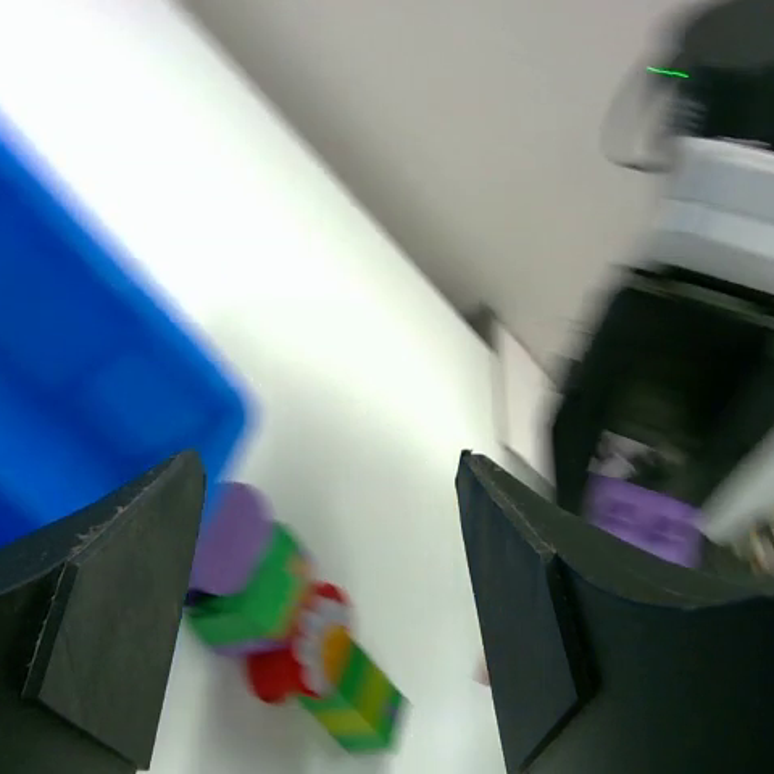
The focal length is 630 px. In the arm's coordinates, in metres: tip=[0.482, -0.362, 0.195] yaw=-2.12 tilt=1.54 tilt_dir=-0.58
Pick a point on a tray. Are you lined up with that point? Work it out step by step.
Tray: at (13, 323)
Spot straight below the gripper: (11, 625)
Gap right in the image: about -0.048 m
Gap up in the image: about 0.110 m
Image right, in the arm's axes = (cos(yaw), sin(yaw)) = (cos(-2.12), sin(-2.12)) = (-0.522, -0.853)
Image up, in the arm's axes = (-sin(yaw), cos(yaw)) = (0.853, -0.522)
Move = gap right * image right + gap up * image up = -0.048 * (-0.522, -0.853) + 0.110 * (0.853, -0.522) = (0.119, -0.016) m
Target = tip + move = (0.482, -0.362) + (0.119, -0.016) = (0.601, -0.378) m
Length of the move = sqrt(0.119^2 + (-0.016)^2) = 0.120 m
Lined up (within 0.02 m)? 0.120 >= 0.02, so no
